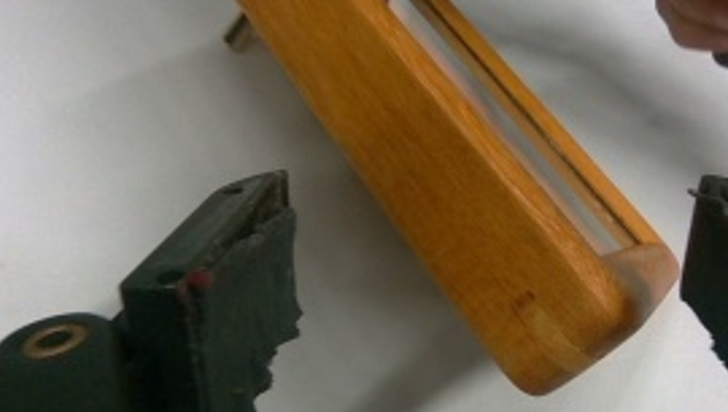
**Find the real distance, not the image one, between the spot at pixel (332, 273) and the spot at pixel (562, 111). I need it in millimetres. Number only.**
126

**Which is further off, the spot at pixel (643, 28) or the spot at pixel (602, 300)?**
spot at pixel (643, 28)

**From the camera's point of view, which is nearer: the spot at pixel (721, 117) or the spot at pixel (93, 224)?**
spot at pixel (93, 224)

